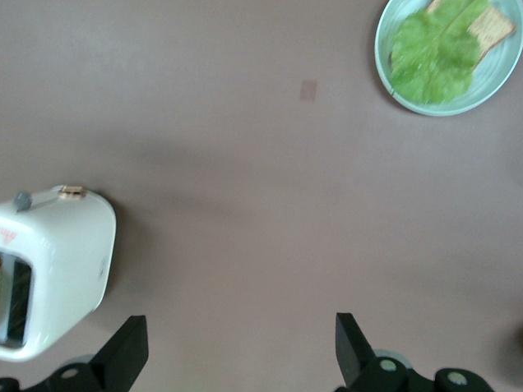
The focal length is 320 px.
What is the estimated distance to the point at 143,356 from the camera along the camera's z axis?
0.145 metres

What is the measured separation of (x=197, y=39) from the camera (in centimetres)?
49.1

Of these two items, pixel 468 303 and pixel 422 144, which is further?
pixel 468 303

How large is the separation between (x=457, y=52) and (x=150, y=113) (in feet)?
1.503

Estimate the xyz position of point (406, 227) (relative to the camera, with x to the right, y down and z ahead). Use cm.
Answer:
(23.9, 5.1, 52.1)

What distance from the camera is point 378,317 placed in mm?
559

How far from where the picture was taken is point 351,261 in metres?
0.542

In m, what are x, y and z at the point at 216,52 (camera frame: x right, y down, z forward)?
(-0.070, -0.221, 0.493)

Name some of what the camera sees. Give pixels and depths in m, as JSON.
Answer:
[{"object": "white toaster", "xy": [55, 270], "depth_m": 0.420}, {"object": "pale-green plate", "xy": [385, 56], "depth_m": 0.452}]

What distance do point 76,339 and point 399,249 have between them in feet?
2.110

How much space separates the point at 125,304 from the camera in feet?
1.988

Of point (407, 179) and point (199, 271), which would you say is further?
point (199, 271)

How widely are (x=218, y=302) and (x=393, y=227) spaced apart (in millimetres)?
335

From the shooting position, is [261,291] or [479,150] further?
[261,291]

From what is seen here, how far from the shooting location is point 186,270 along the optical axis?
57.7 centimetres

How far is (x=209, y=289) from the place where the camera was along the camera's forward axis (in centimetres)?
58.1

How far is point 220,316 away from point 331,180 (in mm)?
323

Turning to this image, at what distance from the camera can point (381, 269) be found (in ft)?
1.771
